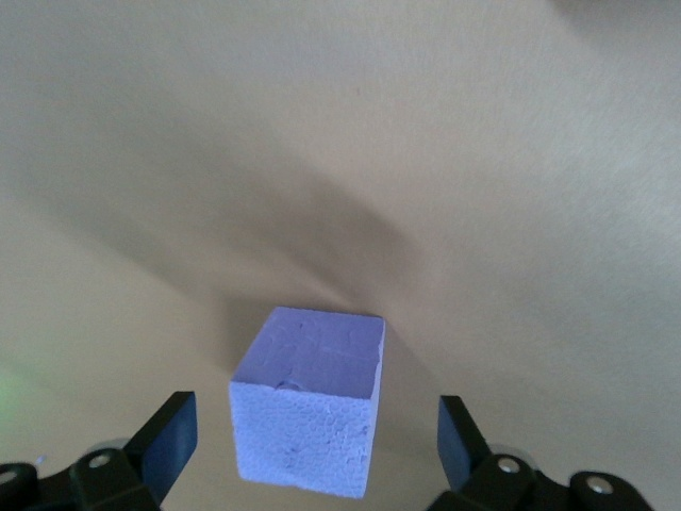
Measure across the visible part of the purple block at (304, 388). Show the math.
Real size ≈ 8.1 cm
Opposite edges: (294, 486), (312, 311)
Apparent size = √((312 − 294)² + (486 − 311)²) = 176 px
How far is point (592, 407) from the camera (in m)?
0.211
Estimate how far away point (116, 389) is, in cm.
26.7
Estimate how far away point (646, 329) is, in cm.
19.0
